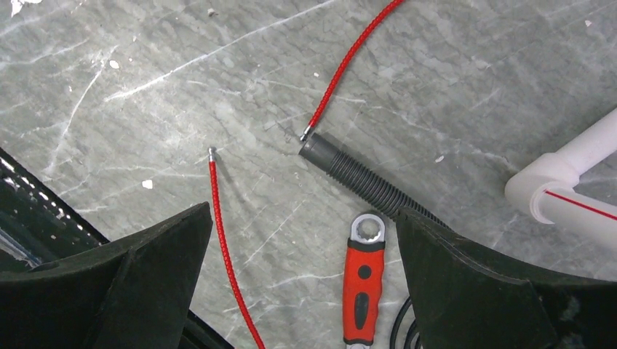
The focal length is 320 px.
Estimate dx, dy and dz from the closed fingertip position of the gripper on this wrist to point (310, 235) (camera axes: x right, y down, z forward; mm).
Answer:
(2, 40, 147)

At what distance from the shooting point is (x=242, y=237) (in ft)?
0.982

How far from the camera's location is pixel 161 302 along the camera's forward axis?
0.102 metres

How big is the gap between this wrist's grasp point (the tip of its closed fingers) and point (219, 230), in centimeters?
13.7

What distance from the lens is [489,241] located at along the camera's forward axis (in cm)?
29.3

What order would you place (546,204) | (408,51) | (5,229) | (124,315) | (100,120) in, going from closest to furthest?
(124,315)
(546,204)
(408,51)
(100,120)
(5,229)

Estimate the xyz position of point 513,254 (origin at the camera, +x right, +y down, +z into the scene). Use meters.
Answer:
(0.188, 0.077, 0.295)

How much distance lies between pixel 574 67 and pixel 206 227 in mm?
307

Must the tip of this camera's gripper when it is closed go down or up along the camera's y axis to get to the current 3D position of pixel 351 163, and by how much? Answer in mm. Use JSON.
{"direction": "up", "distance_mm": 27}

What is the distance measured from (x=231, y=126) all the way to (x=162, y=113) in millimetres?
62

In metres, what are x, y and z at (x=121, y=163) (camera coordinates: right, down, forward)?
(-0.177, -0.009, 0.287)

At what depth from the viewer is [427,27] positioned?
0.253 meters

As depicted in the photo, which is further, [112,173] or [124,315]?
[112,173]

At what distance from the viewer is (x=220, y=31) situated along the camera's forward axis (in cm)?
25.8

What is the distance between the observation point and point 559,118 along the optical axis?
0.265 metres

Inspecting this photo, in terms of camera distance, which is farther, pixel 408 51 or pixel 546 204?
pixel 408 51

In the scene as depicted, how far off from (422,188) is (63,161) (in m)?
0.329

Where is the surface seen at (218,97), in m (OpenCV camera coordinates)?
(-0.082, -0.065, 0.270)

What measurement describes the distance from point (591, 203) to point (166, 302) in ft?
0.795

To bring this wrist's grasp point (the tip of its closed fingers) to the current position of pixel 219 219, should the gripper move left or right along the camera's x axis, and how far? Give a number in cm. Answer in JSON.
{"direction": "left", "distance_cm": 7.3}

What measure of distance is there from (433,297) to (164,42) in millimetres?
273

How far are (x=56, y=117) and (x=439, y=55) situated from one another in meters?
0.337

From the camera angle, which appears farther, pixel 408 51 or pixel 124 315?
pixel 408 51

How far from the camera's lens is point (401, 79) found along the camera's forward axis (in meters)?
0.263

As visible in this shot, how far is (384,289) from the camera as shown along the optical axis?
12.11 inches

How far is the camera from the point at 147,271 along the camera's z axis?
0.094 metres

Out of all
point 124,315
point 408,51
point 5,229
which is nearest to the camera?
point 124,315
